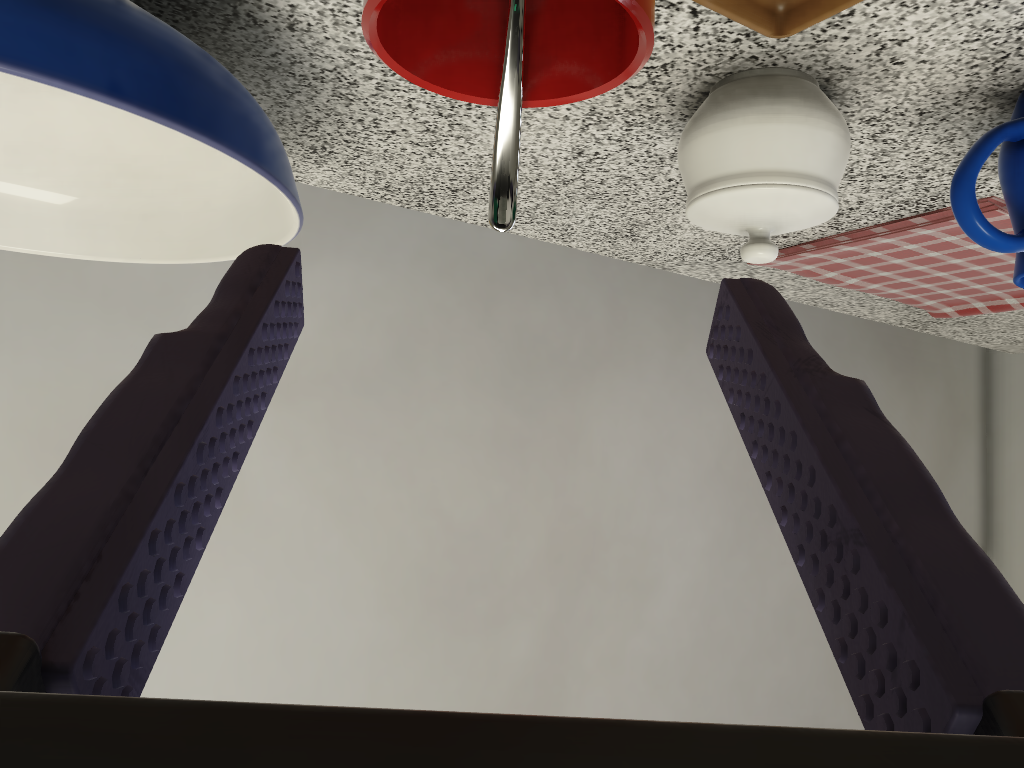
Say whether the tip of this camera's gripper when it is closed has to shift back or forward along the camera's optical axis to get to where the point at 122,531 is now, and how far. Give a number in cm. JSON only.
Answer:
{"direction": "back", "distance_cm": 7.7}

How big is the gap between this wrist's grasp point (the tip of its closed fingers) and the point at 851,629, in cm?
9.1

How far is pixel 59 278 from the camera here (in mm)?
653

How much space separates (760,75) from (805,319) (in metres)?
0.758

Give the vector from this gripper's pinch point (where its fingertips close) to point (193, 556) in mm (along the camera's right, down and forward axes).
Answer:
(-40, 38, -59)

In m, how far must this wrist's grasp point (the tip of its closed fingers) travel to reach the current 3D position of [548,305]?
0.743

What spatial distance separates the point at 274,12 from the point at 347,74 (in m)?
0.065

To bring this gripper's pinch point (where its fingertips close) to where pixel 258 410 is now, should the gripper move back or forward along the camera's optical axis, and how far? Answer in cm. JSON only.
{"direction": "back", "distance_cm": 3.4}

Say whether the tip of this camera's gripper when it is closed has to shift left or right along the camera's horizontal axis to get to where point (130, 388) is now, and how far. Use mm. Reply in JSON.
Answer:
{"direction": "left", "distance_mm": 51}

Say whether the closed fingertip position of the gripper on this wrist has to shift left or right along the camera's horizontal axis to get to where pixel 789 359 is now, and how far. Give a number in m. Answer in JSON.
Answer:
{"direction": "right", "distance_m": 0.045}

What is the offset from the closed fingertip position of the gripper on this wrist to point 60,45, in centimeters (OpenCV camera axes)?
(-15.0, -9.7, 11.6)

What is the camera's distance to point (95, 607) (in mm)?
82

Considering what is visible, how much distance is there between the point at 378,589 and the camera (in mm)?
781

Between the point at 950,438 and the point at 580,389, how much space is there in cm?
72.2

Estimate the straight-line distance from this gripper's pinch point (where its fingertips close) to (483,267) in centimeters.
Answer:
70.5

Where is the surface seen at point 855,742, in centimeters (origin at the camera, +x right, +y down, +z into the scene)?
(2.5, 2.6, 6.3)

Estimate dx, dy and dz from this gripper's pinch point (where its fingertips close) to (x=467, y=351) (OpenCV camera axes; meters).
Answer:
(-0.044, -0.016, 0.681)

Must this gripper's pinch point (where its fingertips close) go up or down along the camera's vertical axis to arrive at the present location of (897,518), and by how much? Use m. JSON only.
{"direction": "down", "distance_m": 0.033}

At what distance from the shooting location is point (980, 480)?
135.2 cm

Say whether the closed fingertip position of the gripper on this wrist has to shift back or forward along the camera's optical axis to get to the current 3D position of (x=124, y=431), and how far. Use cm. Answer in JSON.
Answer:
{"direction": "back", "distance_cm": 6.3}
